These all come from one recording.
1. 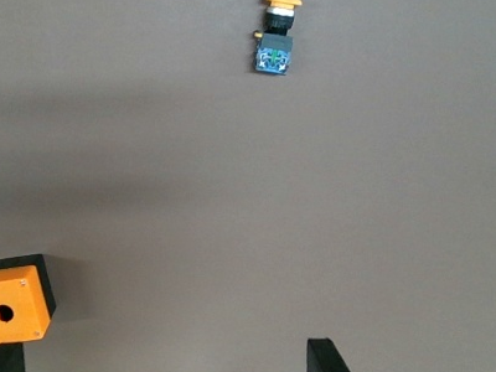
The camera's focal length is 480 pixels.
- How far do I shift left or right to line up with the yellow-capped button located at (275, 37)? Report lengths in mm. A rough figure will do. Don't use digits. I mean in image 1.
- Ninety-four millimetres right
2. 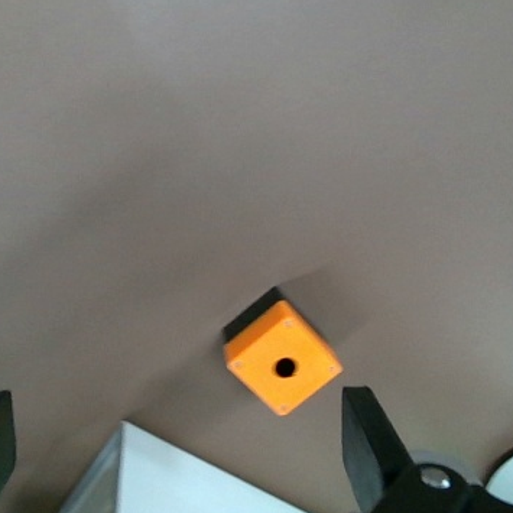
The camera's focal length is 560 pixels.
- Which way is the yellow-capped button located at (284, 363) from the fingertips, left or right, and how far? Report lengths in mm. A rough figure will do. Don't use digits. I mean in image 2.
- Seventy-eight millimetres right
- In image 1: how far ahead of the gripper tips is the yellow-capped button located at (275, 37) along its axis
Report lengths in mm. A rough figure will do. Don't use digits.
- Three hundred forty-five millimetres
